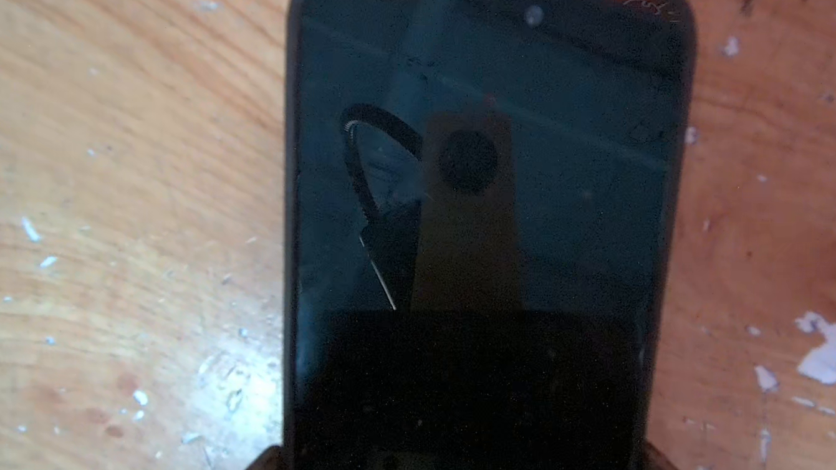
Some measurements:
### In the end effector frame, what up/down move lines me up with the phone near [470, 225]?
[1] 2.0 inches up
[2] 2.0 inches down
[1]

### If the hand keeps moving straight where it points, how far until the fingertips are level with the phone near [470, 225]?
0.6 inches

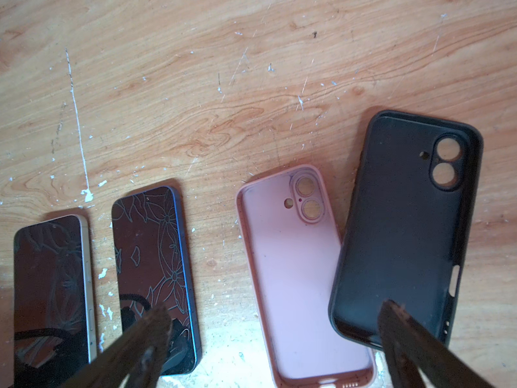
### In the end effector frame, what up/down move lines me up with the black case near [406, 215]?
0.1 inches up

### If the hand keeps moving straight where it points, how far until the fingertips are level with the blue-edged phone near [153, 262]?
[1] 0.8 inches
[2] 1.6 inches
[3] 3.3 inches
[3]

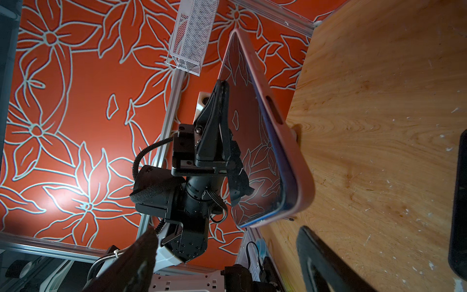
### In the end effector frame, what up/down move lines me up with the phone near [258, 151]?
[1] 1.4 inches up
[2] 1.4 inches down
[1]

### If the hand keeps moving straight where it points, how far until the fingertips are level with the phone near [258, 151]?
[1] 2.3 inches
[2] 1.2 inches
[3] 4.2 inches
[2]

